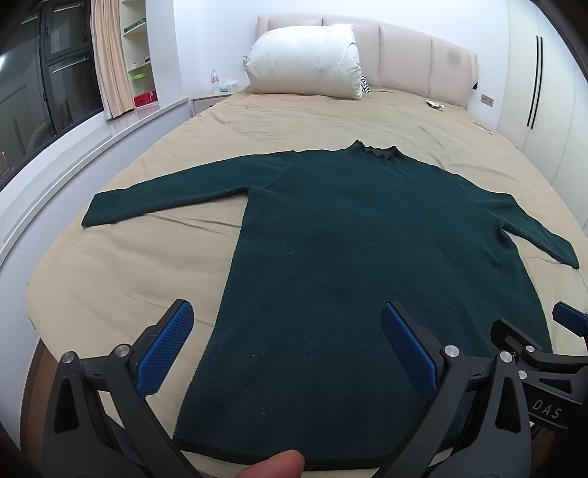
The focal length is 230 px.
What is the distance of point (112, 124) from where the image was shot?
145.8cm

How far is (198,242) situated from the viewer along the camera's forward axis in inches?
13.74

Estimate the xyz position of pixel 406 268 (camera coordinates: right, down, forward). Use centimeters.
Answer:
(16.0, 4.2, 27.7)

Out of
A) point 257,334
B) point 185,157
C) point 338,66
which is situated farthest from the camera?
point 338,66

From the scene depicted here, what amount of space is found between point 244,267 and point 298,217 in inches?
5.18

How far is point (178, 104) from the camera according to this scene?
4.762 ft

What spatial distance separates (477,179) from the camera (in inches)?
19.71

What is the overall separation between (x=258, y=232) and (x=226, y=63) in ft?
6.12

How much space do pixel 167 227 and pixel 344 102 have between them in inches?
42.78

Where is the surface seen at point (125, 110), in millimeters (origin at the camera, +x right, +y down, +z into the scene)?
(-1535, -1202, 1472)

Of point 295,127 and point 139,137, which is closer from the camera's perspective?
point 295,127

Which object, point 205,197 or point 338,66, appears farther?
point 338,66

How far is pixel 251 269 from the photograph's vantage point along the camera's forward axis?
0.991ft

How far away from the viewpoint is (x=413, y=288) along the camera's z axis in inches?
10.07

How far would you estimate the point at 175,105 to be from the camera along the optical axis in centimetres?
143.7

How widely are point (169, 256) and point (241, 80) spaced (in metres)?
1.85

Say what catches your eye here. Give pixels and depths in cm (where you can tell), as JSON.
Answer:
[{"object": "dark green sweater", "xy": [349, 239]}, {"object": "tan bed", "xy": [110, 279], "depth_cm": 29.4}]

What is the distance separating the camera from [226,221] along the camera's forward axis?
1.255 ft
